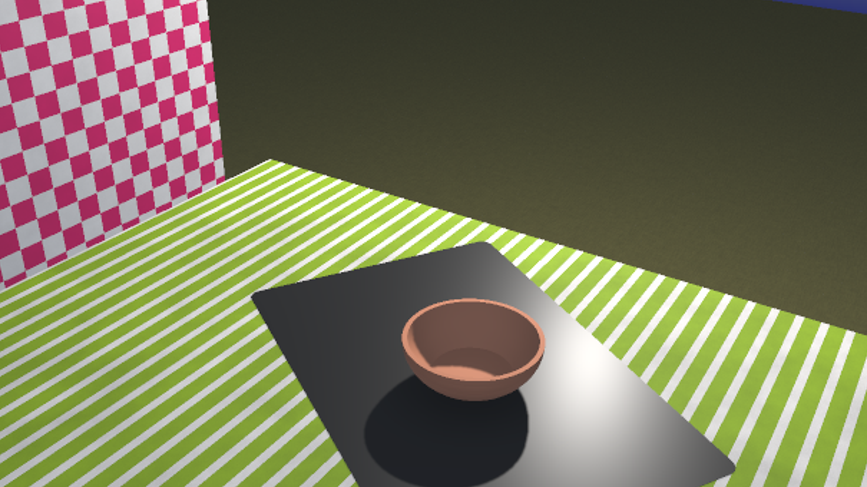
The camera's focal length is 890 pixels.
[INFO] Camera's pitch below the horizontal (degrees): 29°
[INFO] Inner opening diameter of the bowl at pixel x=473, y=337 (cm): 10.1 centimetres
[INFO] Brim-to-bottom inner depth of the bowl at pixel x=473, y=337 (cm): 3.3 centimetres
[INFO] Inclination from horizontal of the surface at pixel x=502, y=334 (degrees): 53°
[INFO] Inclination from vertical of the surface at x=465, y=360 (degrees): 90°
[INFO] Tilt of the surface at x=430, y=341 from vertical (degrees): 40°
